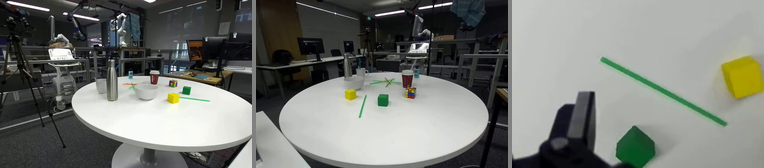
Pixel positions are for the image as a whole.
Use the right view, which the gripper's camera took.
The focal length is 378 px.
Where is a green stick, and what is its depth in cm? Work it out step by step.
Position in the image: (664, 90)
Opposite edges: (601, 58), (726, 124)
Size in the image = √((726 - 601)² + (124 - 58)²) = 141 px
Real size ≈ 25.2 cm
Depth = focal length × real size / size in the image = 378 × 25.2 / 141 = 67.6 cm
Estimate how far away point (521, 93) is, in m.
0.666
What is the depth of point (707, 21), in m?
0.629
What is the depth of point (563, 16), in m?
0.632
